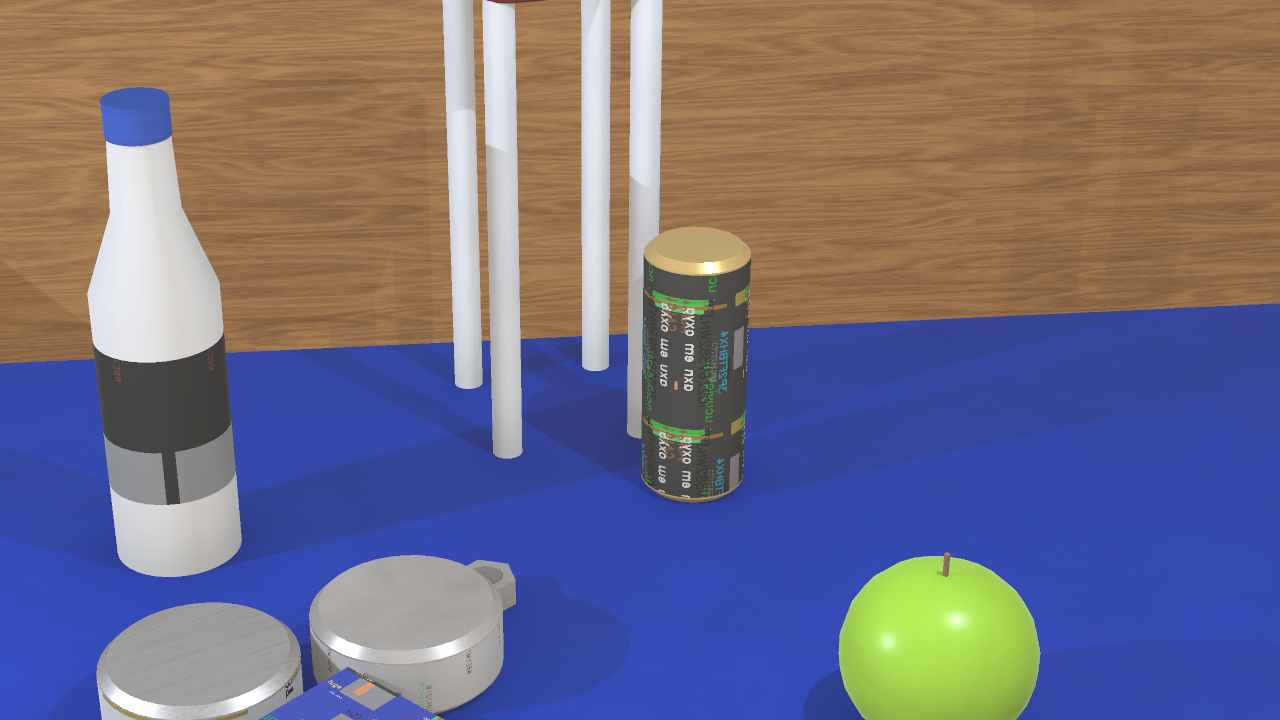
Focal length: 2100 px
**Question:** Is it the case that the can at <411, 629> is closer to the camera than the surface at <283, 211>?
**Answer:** yes

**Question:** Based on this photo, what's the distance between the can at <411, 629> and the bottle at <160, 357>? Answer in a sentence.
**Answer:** The vector from the can at <411, 629> to the bottle at <160, 357> has a length of 6.9 in.

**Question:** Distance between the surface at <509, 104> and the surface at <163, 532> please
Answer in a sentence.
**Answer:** Taking depth into account, the surface at <509, 104> and the surface at <163, 532> are 10.4 in apart.

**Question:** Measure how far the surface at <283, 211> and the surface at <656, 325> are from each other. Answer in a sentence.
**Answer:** The direct distance between the surface at <283, 211> and the surface at <656, 325> works out to 16.5 in.

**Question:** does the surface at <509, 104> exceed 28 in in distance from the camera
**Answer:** yes

